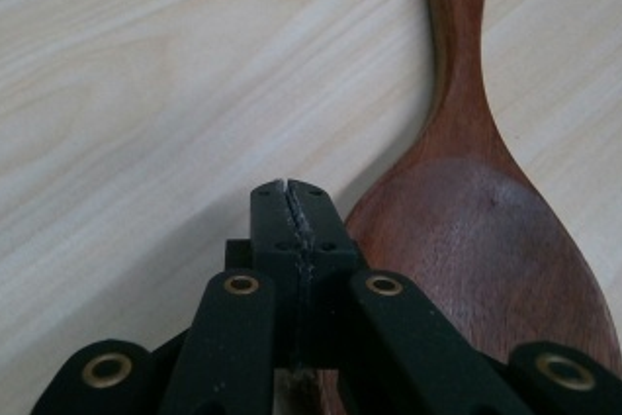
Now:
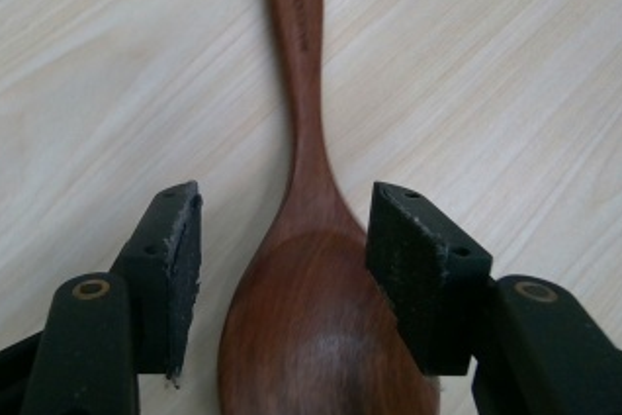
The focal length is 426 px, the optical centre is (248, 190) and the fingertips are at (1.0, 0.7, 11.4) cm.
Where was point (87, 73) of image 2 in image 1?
[240, 6]
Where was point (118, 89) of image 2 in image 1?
[274, 24]
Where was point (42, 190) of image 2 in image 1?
[186, 118]
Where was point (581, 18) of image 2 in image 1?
out of view
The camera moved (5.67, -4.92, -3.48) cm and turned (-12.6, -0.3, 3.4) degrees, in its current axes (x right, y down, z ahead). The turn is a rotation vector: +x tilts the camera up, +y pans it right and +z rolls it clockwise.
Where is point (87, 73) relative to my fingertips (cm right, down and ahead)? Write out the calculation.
Match in image 1: (240, 6)
Lens distortion: small
Corrected for the turn = (240, 6) rotated by (12.6, 0.3, -3.4) degrees = (226, -118)
Disparity in y = -118 - 73 = -191 px
Pixels from centre = -118 - 190 = -308 px
Depth = (focal length · move down - pixels from centre · move ahead) / disparity = (426 · (-4.92) - (-308) · (-3.48)) / (-191) = (-2095.92 - 1071.84) / (-191) = -3167.76 / (-191) = 16.6 cm
Right of the camera = (x - centre x) · depth / focal length = (87 - 248) · 16.6 / 426 = -6.3 cm
Down from the camera = (y - centre y) · depth / focal length = (73 - 190) · 16.6 / 426 = -4.6 cm
Offset = (right, down, depth) - fingertips = (-6.3, -4.6, 16.6) - (1.0, 0.7, 11.4) = (-7.3, -5.3, 5.2) cm
Would closing now pinch that exact spot? no
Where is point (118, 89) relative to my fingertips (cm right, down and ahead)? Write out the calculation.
Match in image 1: (274, 24)
Lens distortion: small
Corrected for the turn = (274, 24) rotated by (12.6, 0.3, -3.4) degrees = (265, -98)
Disparity in y = -98 - 89 = -187 px
Pixels from centre = -98 - 190 = -288 px
Depth = (focal length · move down - pixels from centre · move ahead) / disparity = (426 · (-4.92) - (-288) · (-3.48)) / (-187) = (-2095.92 - 1002.24) / (-187) = -3098.16 / (-187) = 16.6 cm
Right of the camera = (x - centre x) · depth / focal length = (118 - 248) · 16.6 / 426 = -5.1 cm
Down from the camera = (y - centre y) · depth / focal length = (89 - 190) · 16.6 / 426 = -3.9 cm
Offset = (right, down, depth) - fingertips = (-5.1, -3.9, 16.6) - (1.0, 0.7, 11.4) = (-6.1, -4.6, 5.2) cm
Would closing now pinch that exact spot? no
